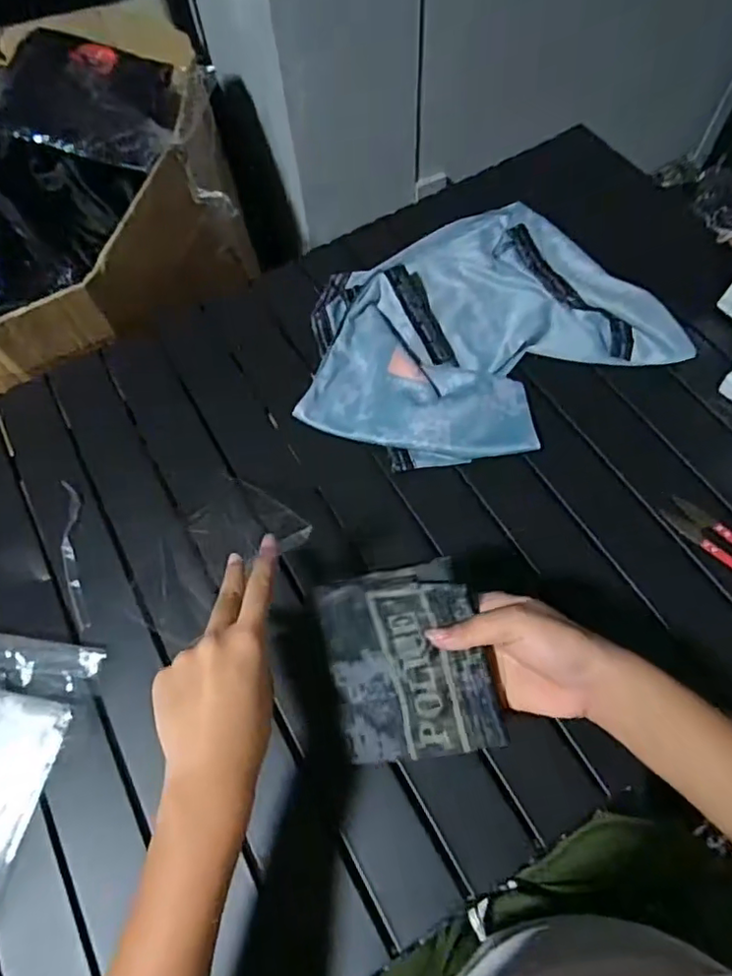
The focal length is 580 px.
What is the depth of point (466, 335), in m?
0.551
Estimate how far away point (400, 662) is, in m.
0.371
